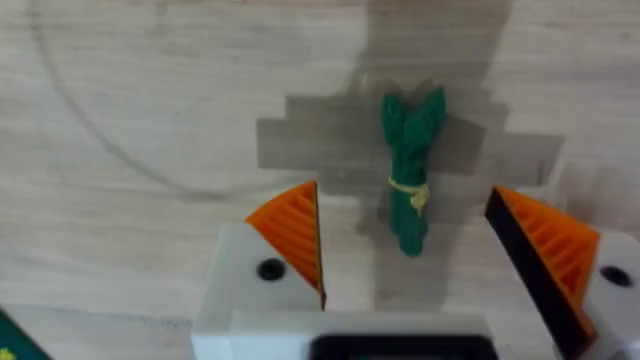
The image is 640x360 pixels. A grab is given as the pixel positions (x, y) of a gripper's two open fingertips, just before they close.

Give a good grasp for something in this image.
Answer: [[371, 171], [443, 167]]

